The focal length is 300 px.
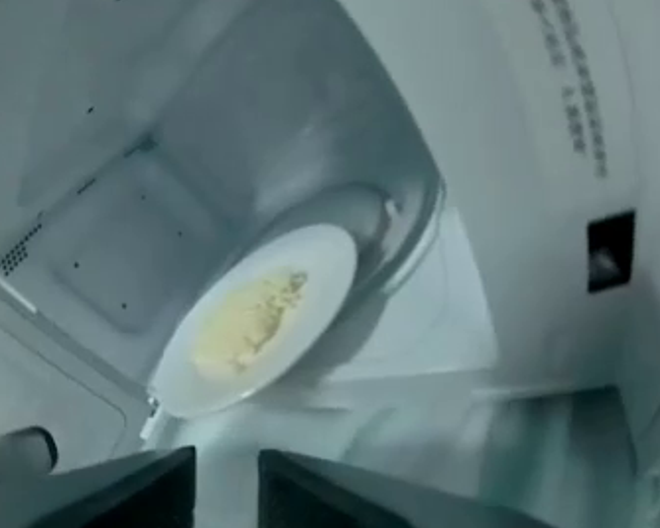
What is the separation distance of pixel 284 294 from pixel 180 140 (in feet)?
0.977

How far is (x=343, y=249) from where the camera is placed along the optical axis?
166 millimetres

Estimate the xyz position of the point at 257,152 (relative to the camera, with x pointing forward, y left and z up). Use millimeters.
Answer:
(345, 82, 136)

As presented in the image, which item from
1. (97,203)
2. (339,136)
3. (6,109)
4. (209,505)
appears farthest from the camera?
(339,136)

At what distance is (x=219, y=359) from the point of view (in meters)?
0.158

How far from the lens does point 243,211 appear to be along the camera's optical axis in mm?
393

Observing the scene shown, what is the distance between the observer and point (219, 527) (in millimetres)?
129

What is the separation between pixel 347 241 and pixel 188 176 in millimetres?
295

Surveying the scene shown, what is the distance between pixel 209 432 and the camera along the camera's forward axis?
0.194m

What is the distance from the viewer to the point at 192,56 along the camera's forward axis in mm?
236

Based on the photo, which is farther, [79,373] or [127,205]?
[127,205]

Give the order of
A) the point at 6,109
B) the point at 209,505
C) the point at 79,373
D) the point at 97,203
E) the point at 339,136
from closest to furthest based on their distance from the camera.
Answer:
the point at 6,109 < the point at 209,505 < the point at 79,373 < the point at 97,203 < the point at 339,136

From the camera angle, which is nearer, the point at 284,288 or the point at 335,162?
the point at 284,288

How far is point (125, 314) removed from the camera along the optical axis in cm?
23.5

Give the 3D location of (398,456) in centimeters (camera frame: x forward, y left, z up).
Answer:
(12.2, -3.5, -8.3)

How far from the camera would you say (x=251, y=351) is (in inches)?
5.80

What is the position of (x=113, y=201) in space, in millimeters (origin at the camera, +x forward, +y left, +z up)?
(260, 225, 74)

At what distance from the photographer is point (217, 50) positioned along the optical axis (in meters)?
0.250

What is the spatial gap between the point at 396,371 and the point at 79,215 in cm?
30.0

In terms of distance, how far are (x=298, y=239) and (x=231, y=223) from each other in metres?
0.220

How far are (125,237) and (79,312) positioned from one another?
9.8 centimetres

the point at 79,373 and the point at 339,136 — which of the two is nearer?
the point at 79,373

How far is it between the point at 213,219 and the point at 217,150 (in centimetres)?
9.1
